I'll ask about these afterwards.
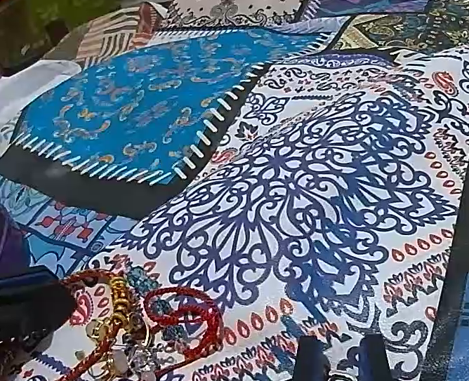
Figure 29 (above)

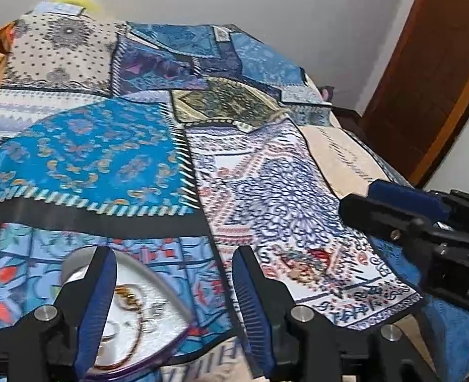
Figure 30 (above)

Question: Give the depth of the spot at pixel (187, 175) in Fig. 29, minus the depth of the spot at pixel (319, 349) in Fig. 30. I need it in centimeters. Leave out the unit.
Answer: 19.0

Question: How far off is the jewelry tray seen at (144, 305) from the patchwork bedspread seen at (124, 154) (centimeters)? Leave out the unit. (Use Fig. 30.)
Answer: 18.9

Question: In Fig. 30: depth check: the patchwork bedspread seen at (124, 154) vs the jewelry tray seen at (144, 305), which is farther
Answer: patchwork bedspread

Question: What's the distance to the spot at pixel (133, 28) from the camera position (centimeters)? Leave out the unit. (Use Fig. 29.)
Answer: 102.4

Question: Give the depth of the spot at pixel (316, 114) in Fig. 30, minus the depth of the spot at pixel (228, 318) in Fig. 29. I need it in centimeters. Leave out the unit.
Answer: 57.3

